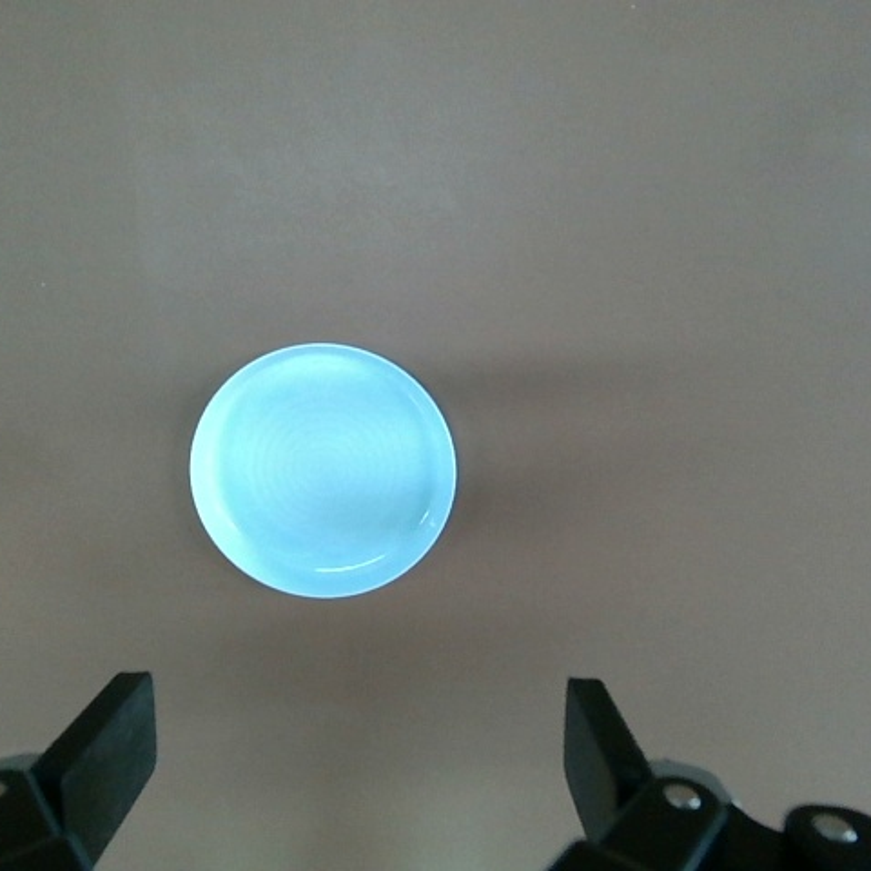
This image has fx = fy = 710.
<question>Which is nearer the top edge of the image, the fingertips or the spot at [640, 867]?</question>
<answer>The fingertips.</answer>
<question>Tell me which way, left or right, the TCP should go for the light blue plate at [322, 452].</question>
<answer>Left.</answer>
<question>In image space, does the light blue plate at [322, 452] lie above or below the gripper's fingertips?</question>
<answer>Above.</answer>
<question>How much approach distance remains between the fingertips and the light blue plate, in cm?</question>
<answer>About 34.2 cm.</answer>
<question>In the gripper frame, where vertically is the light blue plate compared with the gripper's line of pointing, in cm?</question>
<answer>Up by 1.0 cm.</answer>
